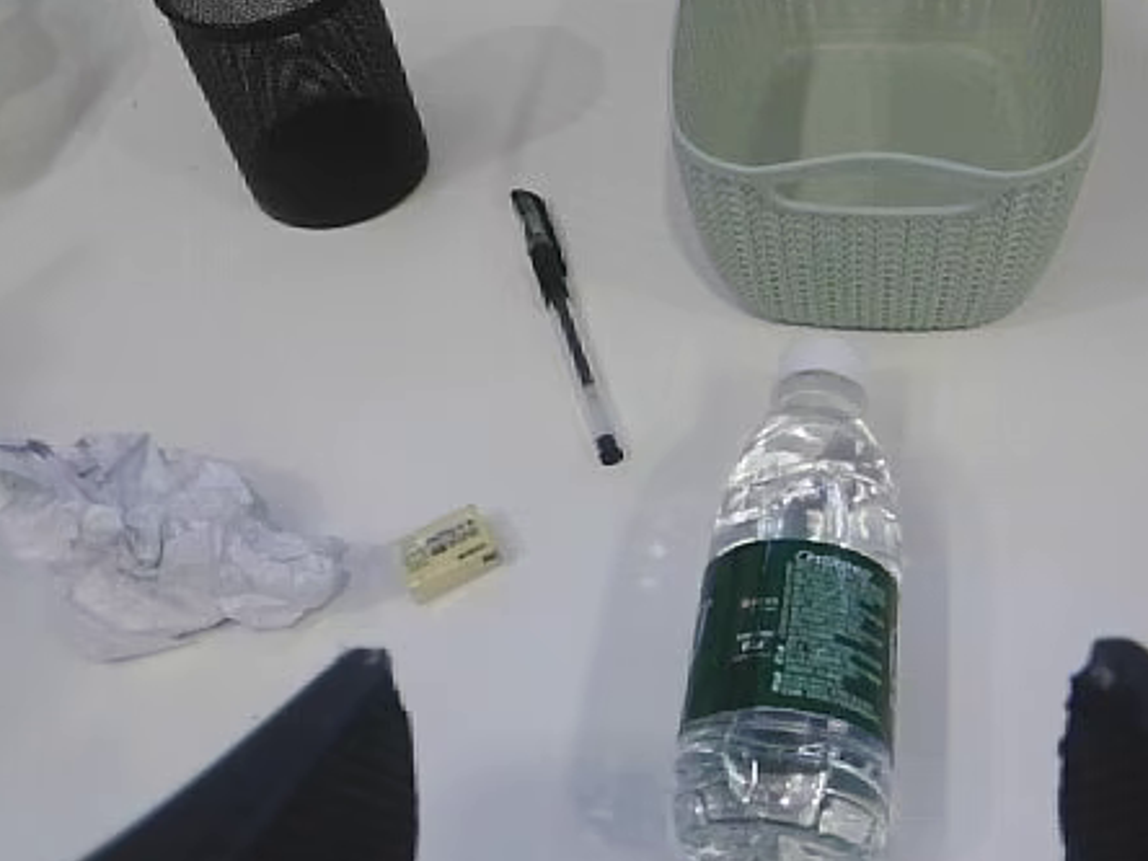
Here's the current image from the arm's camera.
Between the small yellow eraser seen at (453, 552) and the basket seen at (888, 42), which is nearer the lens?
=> small yellow eraser
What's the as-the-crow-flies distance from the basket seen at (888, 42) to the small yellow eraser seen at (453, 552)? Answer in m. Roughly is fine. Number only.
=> 0.32
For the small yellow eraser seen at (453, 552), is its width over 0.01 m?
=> Yep.
